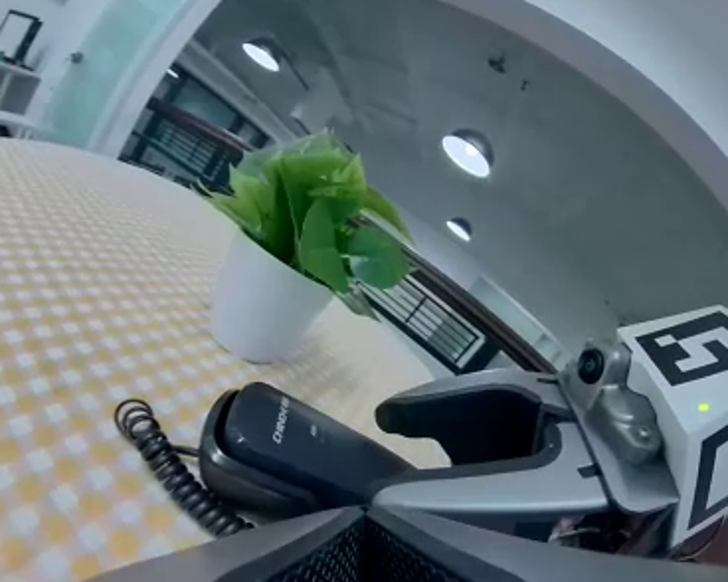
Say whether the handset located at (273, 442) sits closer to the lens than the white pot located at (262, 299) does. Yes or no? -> yes
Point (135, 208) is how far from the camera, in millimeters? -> Seen from the camera, point (135, 208) lies at a depth of 412 millimeters.
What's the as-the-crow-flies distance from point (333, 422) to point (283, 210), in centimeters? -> distance from point (333, 422) to point (283, 210) is roughly 14.6 centimeters
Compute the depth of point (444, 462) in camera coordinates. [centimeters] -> In this image, the depth of point (444, 462) is roughly 30.8 centimeters.
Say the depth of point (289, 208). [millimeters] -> In this image, the depth of point (289, 208) is roughly 208 millimeters.
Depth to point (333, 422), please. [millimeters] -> From where the picture was taken, point (333, 422) is about 145 millimeters away.
